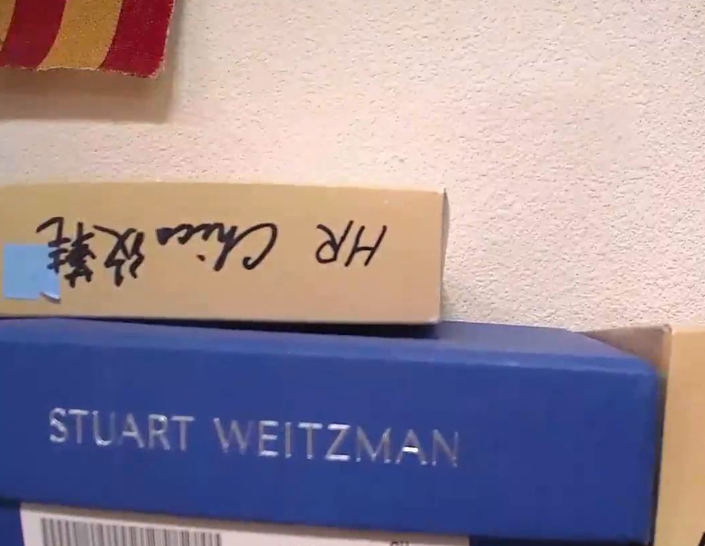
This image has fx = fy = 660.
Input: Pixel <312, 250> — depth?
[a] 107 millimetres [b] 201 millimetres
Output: b
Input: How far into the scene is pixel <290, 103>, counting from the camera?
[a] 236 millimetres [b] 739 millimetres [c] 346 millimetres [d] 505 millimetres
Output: d
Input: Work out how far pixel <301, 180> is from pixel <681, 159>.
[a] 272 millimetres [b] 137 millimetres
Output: a
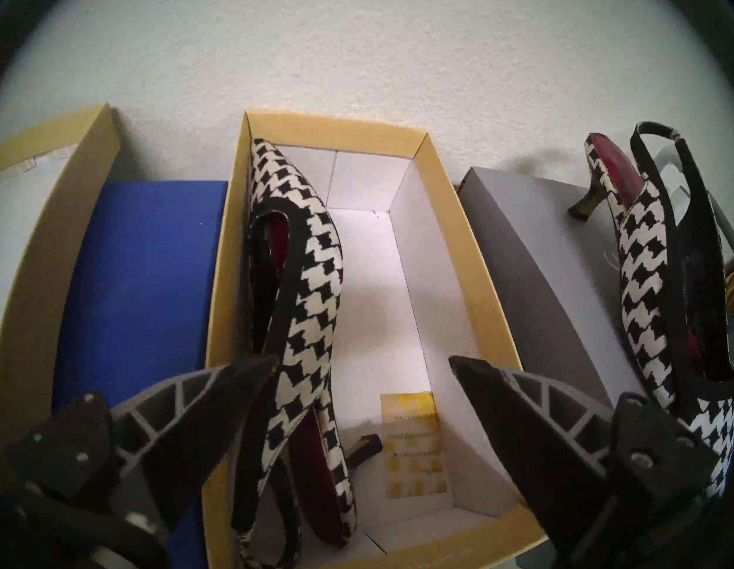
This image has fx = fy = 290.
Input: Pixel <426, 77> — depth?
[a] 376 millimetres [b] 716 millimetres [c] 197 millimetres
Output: c
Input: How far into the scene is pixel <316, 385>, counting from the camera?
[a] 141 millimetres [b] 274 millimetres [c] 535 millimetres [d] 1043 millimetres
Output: a
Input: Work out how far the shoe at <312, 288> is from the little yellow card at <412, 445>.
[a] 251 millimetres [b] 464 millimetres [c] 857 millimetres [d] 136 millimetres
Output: d
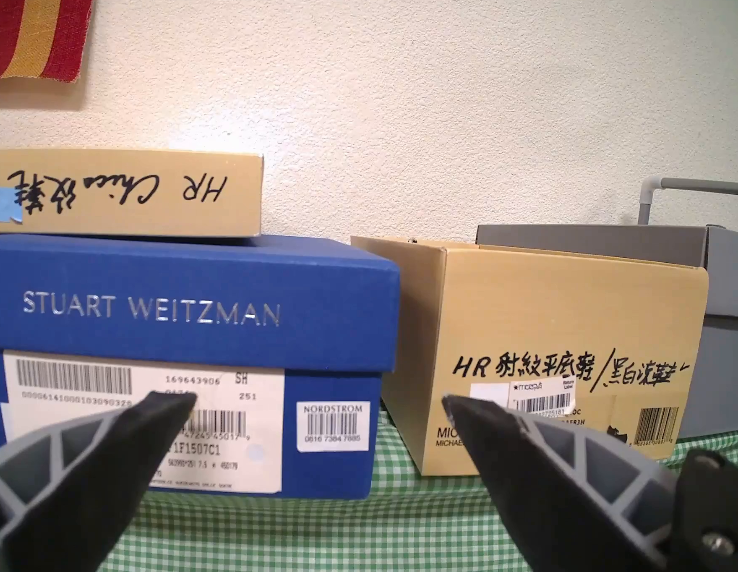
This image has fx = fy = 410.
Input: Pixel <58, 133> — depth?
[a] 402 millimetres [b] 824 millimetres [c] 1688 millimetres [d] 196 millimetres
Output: a
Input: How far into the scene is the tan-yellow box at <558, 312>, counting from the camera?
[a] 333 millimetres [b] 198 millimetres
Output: b
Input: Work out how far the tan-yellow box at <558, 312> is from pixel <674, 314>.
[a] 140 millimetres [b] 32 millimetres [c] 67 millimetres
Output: c
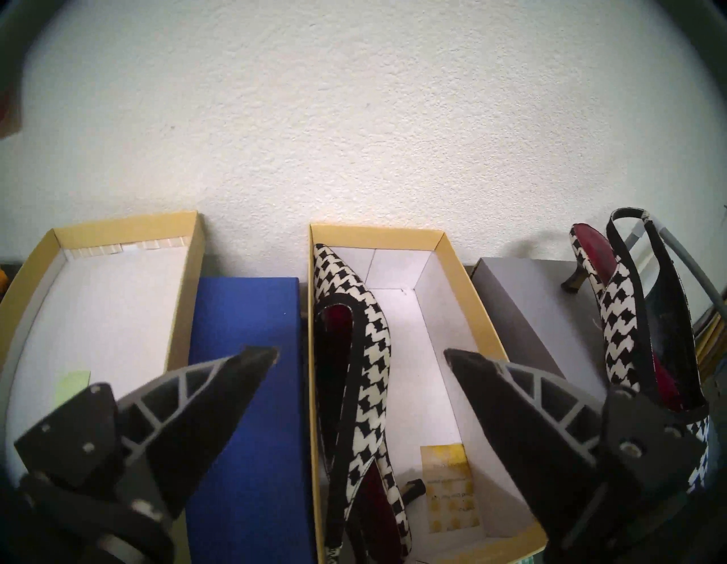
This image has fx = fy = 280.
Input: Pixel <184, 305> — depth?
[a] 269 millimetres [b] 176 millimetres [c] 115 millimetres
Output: b
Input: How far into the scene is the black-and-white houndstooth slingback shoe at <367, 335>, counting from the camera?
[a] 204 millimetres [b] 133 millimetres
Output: a
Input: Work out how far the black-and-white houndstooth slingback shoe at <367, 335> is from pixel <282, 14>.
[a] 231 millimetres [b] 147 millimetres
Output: a
